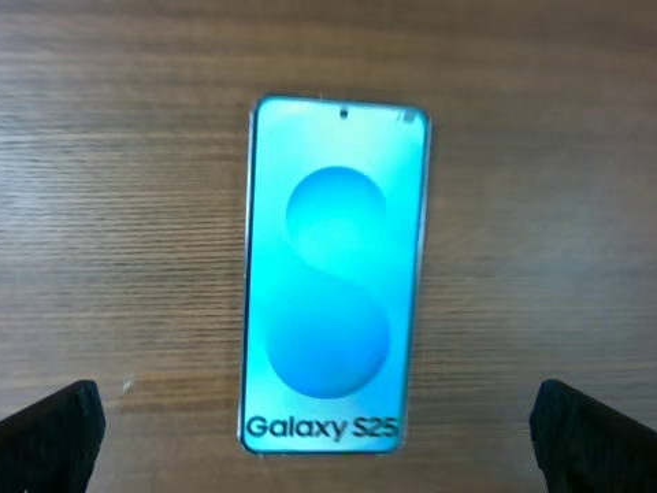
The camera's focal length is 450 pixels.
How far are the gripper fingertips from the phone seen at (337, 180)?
Close to 102 mm.
